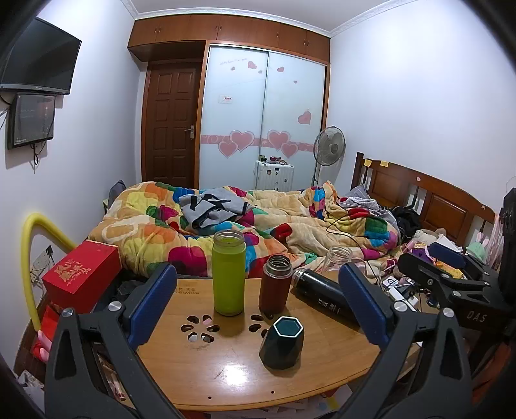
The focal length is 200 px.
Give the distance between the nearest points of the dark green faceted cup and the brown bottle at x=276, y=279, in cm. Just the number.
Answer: 8.5
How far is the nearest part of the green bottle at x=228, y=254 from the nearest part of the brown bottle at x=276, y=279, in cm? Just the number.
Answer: 3.4
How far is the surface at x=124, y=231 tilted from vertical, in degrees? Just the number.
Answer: 80
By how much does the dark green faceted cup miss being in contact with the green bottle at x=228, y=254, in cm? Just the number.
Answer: 10.2
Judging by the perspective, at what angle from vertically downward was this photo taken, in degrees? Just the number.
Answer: 70
